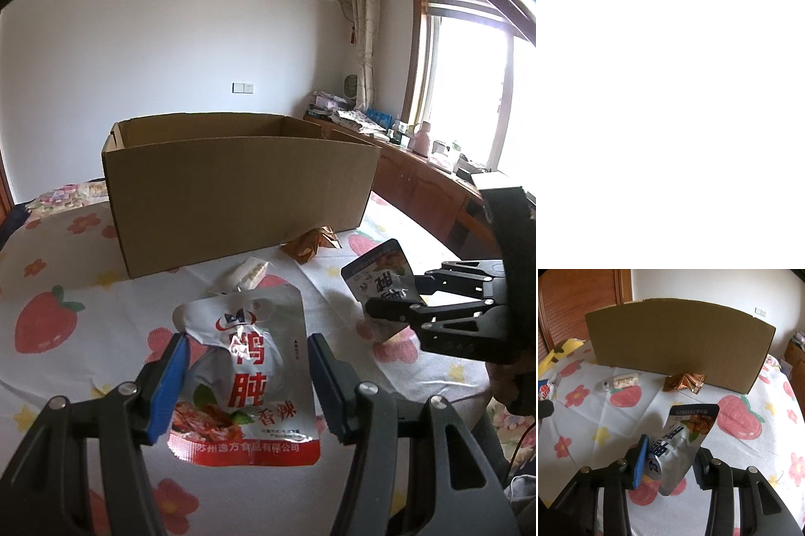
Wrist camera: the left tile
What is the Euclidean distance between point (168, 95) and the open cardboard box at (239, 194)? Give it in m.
~1.81 m

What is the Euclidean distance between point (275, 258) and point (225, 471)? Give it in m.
~0.21 m

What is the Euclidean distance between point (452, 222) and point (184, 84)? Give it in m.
~1.95 m

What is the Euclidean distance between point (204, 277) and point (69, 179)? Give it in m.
~1.99 m

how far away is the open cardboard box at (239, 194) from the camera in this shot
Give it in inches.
~9 in

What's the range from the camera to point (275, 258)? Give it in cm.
~27 cm

